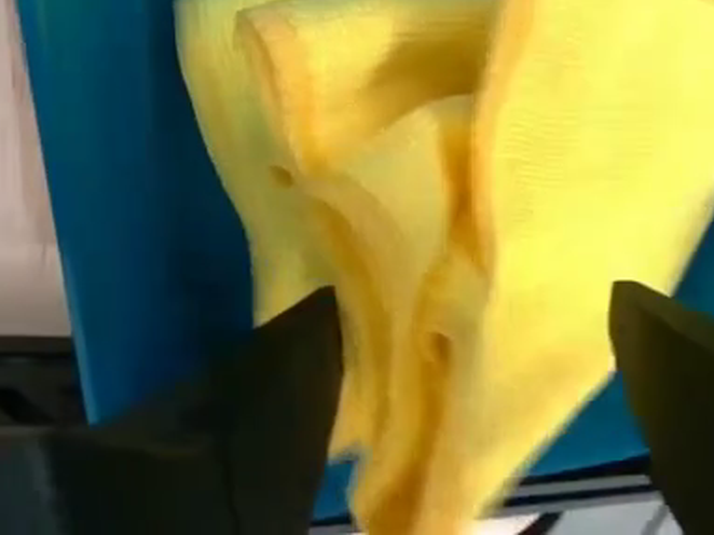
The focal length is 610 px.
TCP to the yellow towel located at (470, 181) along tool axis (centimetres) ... 0.8
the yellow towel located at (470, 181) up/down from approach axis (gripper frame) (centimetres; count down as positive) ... -2.2
